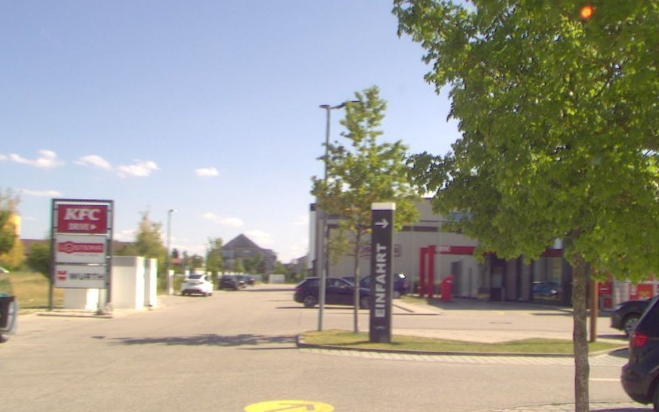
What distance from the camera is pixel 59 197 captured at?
2756 centimetres

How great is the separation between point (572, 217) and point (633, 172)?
59 cm

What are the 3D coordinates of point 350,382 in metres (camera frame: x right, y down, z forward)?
(0.31, 2.51, 10.01)

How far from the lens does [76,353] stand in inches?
547

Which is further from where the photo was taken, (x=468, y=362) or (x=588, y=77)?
(x=468, y=362)

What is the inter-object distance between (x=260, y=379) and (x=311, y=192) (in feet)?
26.8

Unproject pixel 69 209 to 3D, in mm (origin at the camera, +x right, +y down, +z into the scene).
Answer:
(-10331, 180, 27605)

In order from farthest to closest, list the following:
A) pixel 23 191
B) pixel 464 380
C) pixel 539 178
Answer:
1. pixel 23 191
2. pixel 464 380
3. pixel 539 178

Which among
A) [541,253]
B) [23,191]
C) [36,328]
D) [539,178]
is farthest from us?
[23,191]

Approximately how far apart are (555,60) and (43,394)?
808cm

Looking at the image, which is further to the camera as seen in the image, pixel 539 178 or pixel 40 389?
pixel 40 389

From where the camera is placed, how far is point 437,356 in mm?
13880

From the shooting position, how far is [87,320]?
950 inches

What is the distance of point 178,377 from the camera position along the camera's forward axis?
10448mm

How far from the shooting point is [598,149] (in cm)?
304

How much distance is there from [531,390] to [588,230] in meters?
5.98

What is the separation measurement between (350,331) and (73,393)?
10.9 meters

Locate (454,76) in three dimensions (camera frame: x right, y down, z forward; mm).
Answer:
(661, -649, 3703)

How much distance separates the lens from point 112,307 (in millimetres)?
26599

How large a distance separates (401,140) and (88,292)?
56.8ft

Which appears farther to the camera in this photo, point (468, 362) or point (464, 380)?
point (468, 362)

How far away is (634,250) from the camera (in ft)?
10.4

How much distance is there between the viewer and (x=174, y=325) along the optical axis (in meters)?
21.9
